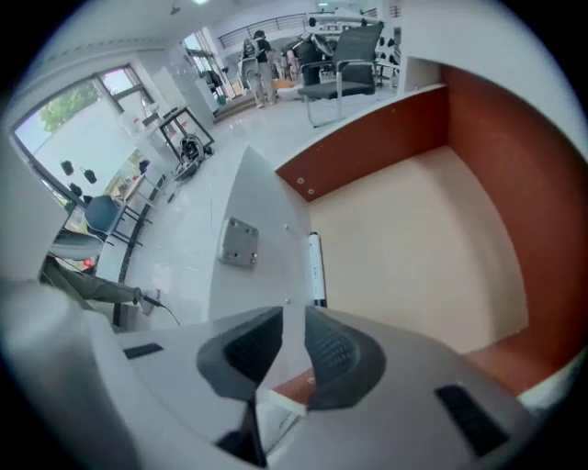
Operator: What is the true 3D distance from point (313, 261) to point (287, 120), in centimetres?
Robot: Roughly 218 centimetres in a straight line.
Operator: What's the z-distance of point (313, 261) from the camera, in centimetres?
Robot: About 21 centimetres from the camera.
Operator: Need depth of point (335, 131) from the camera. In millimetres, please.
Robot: The depth is 147 millimetres.
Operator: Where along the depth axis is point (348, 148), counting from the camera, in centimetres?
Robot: 17 centimetres.
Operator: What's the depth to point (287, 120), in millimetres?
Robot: Maybe 1605 millimetres.
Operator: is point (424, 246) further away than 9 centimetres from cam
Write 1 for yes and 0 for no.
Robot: 1
